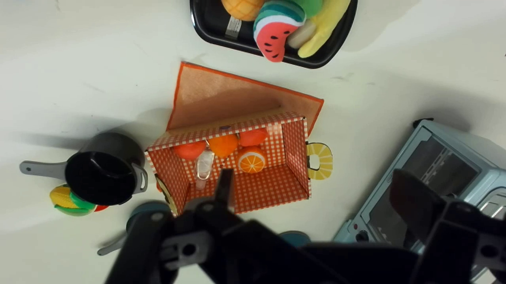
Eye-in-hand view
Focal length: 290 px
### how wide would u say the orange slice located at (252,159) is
roughly 5.5 cm

